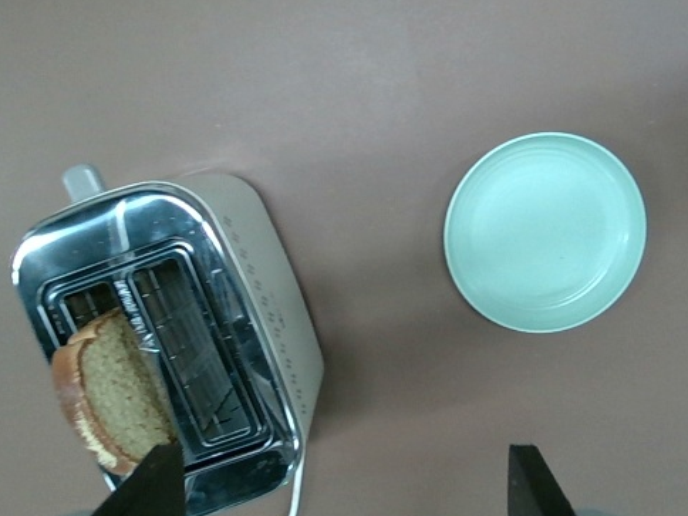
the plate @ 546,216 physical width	0.199 m
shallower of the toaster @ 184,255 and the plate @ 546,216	The toaster
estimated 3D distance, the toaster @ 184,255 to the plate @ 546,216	0.350 m
